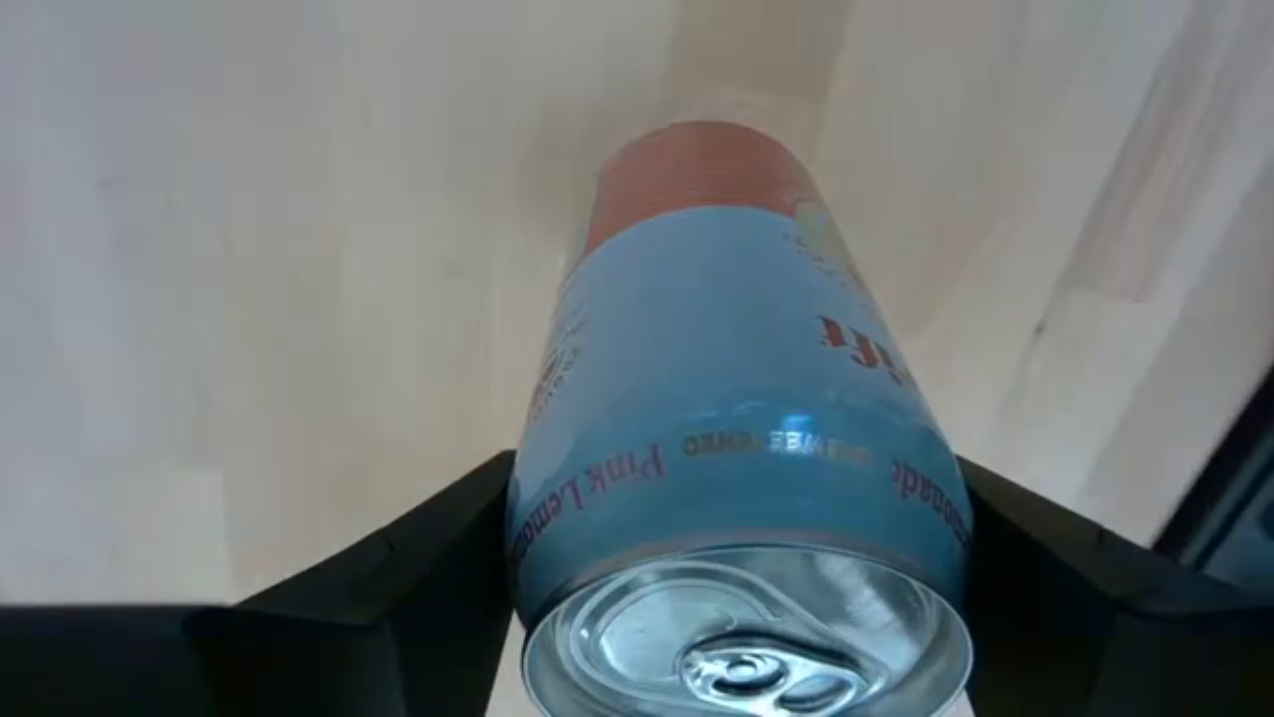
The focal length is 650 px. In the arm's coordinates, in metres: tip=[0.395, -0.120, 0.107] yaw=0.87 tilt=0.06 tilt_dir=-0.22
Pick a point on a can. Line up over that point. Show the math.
Can: pixel (741, 516)
Going straight down, the gripper lands at: (702, 477)
Gap right in the picture ~ -0.001 m
Gap up in the picture ~ 0.020 m, after correcting for the viewing angle (in raw pixels, the point is below the landing spot)
Picture right, in the arm's axes = (cos(yaw), sin(yaw)) = (cos(0.87), sin(0.87)) = (0.645, 0.764)
Picture up, in the arm's axes = (-sin(yaw), cos(yaw)) = (-0.764, 0.645)
Move = gap right * picture right + gap up * picture up = -0.001 * (0.645, 0.764) + 0.020 * (-0.764, 0.645) = (-0.016, 0.012) m
Goal = tip + move = (0.395, -0.120) + (-0.016, 0.012) = (0.379, -0.108) m
Distance to move = sqrt((-0.016)**2 + 0.012**2) = 0.02000 m
Already lined up (within 0.02 m)? 0.02000 >= 0.02, so no
